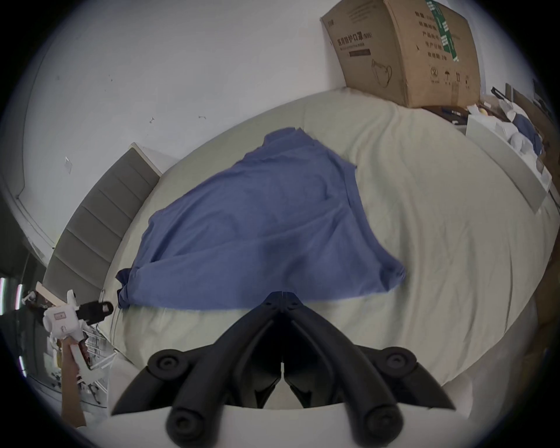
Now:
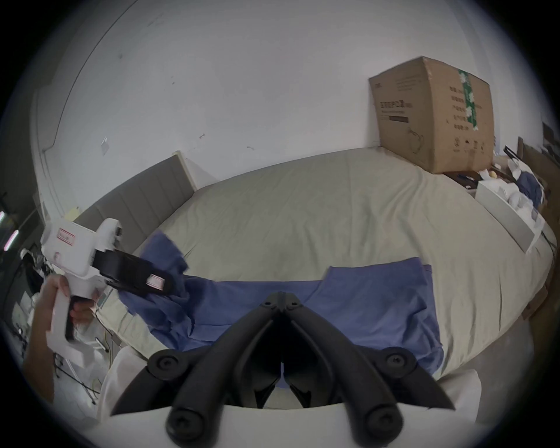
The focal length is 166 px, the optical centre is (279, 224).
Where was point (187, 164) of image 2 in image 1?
[145, 152]
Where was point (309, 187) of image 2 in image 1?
[258, 144]
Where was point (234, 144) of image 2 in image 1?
[185, 118]
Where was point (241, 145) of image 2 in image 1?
[193, 117]
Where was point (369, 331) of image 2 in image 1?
hidden
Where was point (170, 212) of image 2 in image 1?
[138, 207]
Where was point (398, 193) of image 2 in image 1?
[363, 133]
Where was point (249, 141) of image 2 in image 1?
[199, 110]
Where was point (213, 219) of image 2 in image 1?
[168, 205]
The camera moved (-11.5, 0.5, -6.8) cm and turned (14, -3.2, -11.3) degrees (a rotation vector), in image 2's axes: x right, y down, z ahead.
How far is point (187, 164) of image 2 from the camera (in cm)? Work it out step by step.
In image 1: (145, 152)
Lens distortion: too large to triangulate
Depth by eye: about 119.4 cm
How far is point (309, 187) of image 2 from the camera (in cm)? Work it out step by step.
In image 1: (258, 144)
Lens distortion: too large to triangulate
Depth by eye: about 62.3 cm
